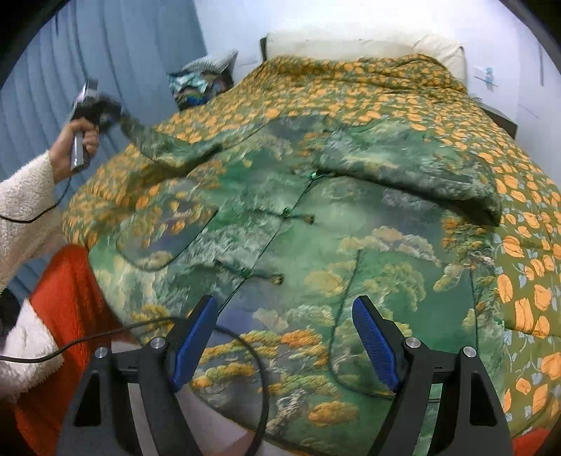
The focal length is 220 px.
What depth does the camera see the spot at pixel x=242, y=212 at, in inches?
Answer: 11.0
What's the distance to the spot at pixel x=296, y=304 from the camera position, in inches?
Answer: 7.2
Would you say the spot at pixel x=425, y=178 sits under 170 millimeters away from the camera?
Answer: nope
